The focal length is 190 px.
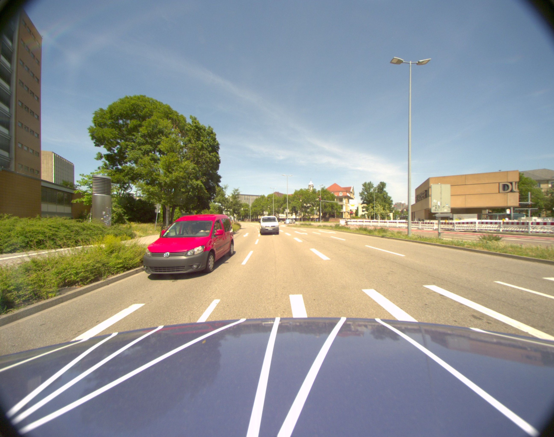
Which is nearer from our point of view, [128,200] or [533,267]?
[533,267]

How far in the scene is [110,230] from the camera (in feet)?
41.4

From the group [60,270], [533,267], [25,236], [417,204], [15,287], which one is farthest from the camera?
[417,204]

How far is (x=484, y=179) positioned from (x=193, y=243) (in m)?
37.7

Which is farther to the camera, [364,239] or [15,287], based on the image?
[364,239]

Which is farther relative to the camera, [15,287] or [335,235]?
[335,235]

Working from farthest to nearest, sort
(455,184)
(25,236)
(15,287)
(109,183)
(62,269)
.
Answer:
(455,184) > (109,183) > (25,236) > (62,269) > (15,287)

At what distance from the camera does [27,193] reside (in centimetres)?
1583

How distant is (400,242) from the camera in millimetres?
11925

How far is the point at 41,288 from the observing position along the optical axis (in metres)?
3.73

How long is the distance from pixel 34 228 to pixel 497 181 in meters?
44.9

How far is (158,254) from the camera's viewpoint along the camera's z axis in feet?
16.7

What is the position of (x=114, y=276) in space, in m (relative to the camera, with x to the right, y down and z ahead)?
(-4.54, 1.54, 5.39)

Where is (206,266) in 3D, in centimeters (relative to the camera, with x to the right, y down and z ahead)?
(-201, 129, 547)

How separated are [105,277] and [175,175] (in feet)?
16.4

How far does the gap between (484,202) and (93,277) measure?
3958 cm

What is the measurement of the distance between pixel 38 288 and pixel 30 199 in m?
20.5

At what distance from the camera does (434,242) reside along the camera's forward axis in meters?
10.7

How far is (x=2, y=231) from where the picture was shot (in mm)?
8413

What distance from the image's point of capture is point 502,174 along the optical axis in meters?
25.8

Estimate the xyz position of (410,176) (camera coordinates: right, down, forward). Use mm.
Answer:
(8967, -2949, 13164)

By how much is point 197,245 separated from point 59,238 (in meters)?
9.54

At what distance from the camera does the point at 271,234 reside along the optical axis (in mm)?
21396
